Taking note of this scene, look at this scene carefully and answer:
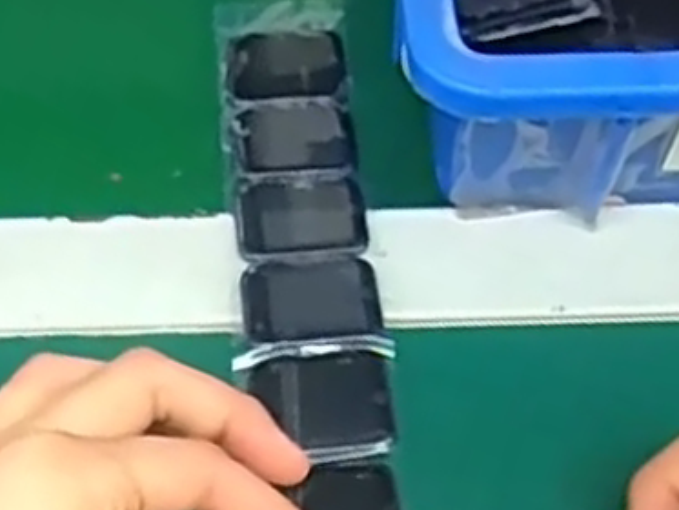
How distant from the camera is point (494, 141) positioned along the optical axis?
0.36 meters

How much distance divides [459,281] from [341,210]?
0.04 meters

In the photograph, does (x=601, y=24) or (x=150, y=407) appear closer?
(x=150, y=407)

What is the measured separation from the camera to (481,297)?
14.25 inches

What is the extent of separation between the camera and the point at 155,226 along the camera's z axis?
37.3cm

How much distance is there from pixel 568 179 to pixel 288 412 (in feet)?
0.36

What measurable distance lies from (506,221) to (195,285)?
97 millimetres

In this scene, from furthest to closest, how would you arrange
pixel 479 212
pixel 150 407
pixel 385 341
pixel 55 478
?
pixel 479 212 → pixel 385 341 → pixel 150 407 → pixel 55 478

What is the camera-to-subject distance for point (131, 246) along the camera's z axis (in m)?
0.37

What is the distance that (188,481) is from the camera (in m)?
0.29

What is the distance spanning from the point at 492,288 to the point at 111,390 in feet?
0.40

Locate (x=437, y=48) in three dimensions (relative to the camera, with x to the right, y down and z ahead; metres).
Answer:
(0.025, -0.054, 0.324)

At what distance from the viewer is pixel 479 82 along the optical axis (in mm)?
323

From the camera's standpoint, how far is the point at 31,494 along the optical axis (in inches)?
10.32

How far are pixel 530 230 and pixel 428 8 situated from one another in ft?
0.27

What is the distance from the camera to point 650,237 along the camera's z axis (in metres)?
0.37

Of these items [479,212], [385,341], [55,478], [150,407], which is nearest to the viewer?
[55,478]

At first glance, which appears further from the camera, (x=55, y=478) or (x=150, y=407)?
(x=150, y=407)

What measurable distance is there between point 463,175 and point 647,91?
6.3 cm

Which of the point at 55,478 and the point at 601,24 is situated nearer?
the point at 55,478

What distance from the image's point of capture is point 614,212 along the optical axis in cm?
38.3

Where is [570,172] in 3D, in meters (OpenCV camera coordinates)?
(0.068, -0.024, 0.369)

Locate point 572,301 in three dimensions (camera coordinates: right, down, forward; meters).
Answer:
(0.068, 0.014, 0.360)
